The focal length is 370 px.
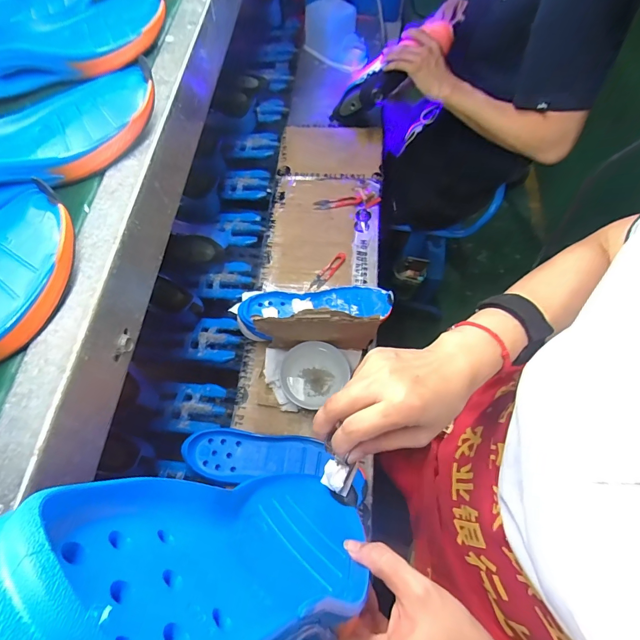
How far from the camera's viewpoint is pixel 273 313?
60.9cm

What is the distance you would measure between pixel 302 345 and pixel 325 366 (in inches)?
2.05

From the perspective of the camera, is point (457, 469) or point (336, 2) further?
point (336, 2)

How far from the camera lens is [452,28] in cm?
77.2

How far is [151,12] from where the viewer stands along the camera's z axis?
0.423m

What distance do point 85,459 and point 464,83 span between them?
2.899ft

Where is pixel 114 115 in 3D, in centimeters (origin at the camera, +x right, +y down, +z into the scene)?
(-20.6, -20.4, 35.9)

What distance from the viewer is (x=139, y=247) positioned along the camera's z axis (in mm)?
341

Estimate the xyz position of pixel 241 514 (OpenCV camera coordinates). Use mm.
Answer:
(-47, 116, 210)

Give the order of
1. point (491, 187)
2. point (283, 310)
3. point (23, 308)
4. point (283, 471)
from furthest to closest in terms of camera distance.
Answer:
point (491, 187) > point (283, 310) > point (283, 471) > point (23, 308)

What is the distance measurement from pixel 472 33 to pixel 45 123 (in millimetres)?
788

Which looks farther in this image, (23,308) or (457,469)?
(457,469)

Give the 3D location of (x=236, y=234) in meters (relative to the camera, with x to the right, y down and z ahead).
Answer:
(-0.189, -0.191, 0.815)

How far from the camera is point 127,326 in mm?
328

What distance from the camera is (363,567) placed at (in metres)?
0.247

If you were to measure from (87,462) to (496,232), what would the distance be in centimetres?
173.2

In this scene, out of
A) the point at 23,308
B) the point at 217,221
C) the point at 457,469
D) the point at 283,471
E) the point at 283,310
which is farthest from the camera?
the point at 217,221

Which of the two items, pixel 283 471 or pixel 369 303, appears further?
pixel 369 303

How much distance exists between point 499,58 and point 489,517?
2.708 ft

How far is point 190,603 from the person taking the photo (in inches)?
4.69

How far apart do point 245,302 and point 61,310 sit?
0.350 metres

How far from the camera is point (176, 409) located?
641mm

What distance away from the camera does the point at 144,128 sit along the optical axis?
358 mm
